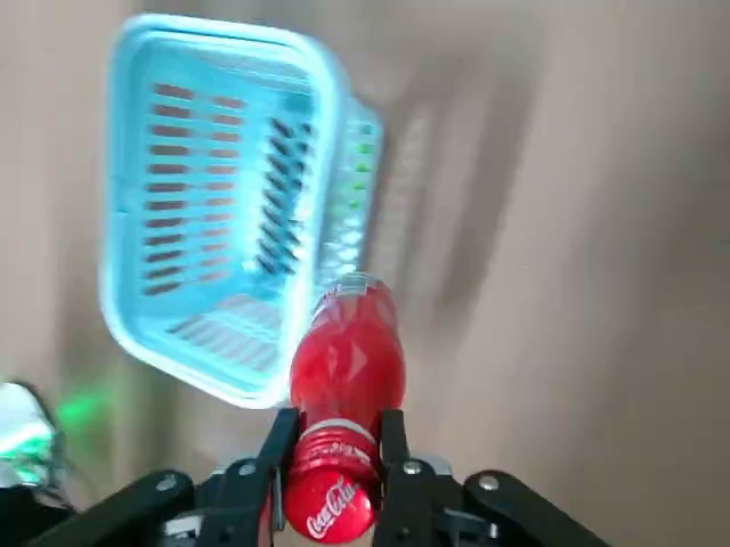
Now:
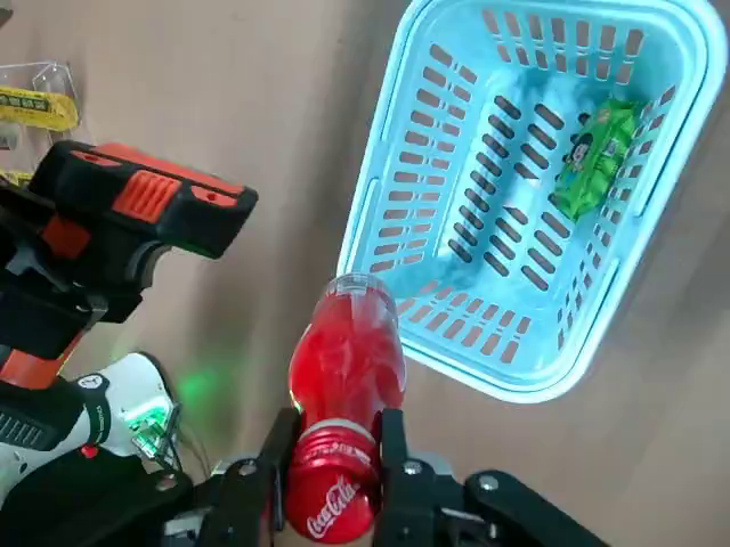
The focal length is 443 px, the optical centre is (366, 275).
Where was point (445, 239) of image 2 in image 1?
[251, 254]
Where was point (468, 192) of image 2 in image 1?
[264, 208]
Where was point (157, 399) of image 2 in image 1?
[35, 427]
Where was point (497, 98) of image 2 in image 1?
[272, 120]
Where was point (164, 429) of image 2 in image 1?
[48, 457]
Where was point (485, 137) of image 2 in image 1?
[269, 156]
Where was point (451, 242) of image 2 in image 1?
[257, 256]
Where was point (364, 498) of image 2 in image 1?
moved
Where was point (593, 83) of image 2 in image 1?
hidden
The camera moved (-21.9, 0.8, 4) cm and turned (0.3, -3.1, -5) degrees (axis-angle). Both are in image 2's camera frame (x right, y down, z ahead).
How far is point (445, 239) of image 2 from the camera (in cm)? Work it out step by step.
In image 1: (251, 254)
Lens distortion: small
Corrected for the turn = (251, 254) rotated by (-0.3, 3.1, 5) degrees = (278, 248)
Parallax in x = 278 - 445 = -167 px
Pixels from centre = 278 - 366 = -88 px
Depth = (focal length * move right - pixels from centre * move ahead) / parallax = (443 * (-21.9) - (-88) * 4) / (-167) = (-9701.7 - (-352)) / (-167) = -9349.7 / (-167) = 56.0 cm
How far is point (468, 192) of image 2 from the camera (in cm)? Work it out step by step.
In image 1: (264, 208)
Lens distortion: small
Corrected for the turn = (264, 208) rotated by (-0.3, 3.1, 5) degrees = (295, 204)
Parallax in x = 295 - 468 = -173 px
Pixels from centre = 295 - 366 = -71 px
Depth = (focal length * move right - pixels from centre * move ahead) / parallax = (443 * (-21.9) - (-71) * 4) / (-173) = (-9701.7 - (-284)) / (-173) = -9417.7 / (-173) = 54.4 cm
